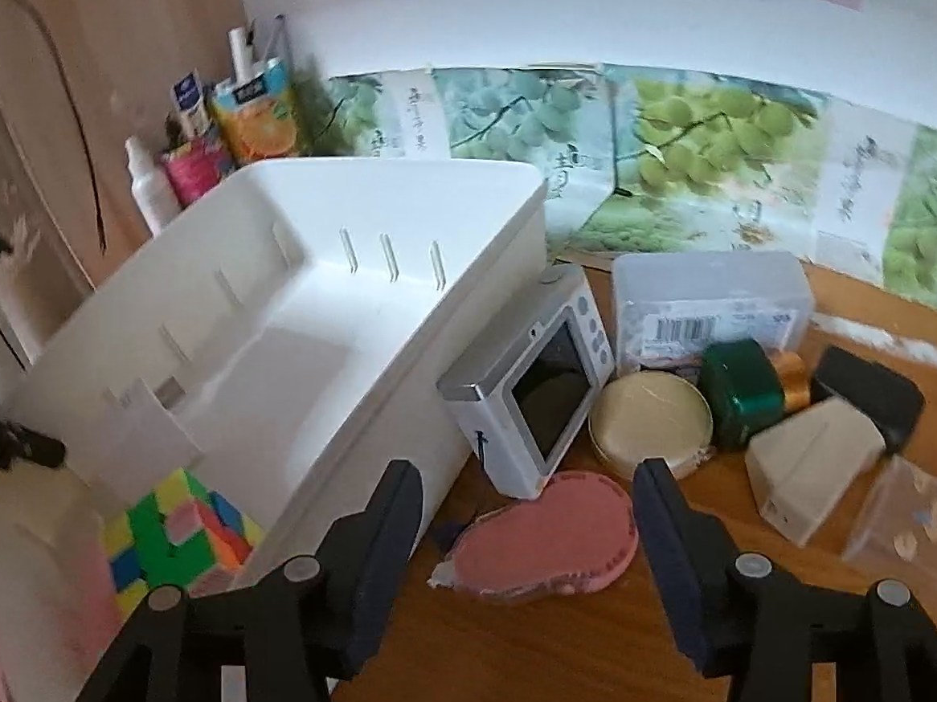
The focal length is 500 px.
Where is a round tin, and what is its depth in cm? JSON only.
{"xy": [649, 418], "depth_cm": 20.4}
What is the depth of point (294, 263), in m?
0.348
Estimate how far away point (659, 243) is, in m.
0.316
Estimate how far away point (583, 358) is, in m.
0.204
